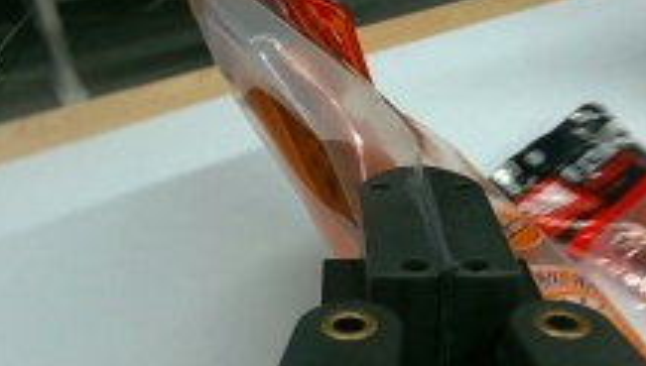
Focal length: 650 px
Question: Depth comparison between the surface at (x=114, y=117) and the surface at (x=141, y=361): which is farther?
Answer: The surface at (x=114, y=117)

Question: What's the depth of the surface at (x=355, y=313) in this frame?
Answer: Roughly 8.0 cm

Question: Of the surface at (x=84, y=322) and the surface at (x=25, y=43), which one is farther from the camera?
Answer: The surface at (x=25, y=43)

Question: Distance of the surface at (x=504, y=138) from the lens?
Answer: Roughly 37.8 cm

Question: Say the depth of the surface at (x=531, y=114).
Answer: Roughly 39.9 cm

Question: How far would I have to move to get from the surface at (x=355, y=313) to the surface at (x=531, y=114) in a straight line?
Answer: Roughly 34.8 cm

Question: Q: distance between the surface at (x=504, y=138) and the surface at (x=114, y=117)?
Answer: Roughly 24.1 cm

Question: I need the actual distance from the surface at (x=25, y=43) to the surface at (x=84, y=322), not the on-screen one.
Answer: Roughly 188.8 cm

